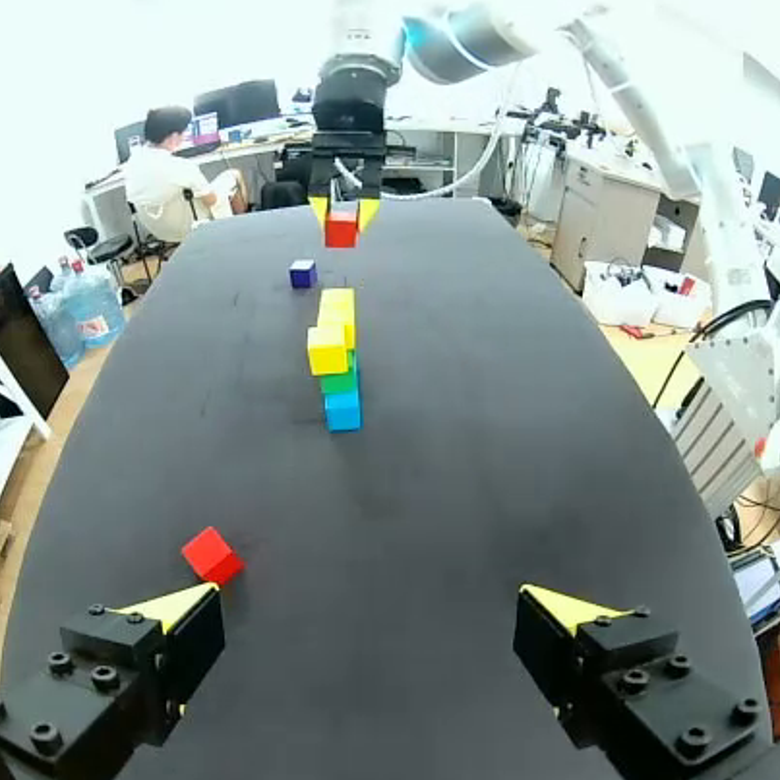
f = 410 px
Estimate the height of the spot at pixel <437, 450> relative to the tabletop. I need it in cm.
0.0

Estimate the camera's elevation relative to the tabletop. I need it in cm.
28.7

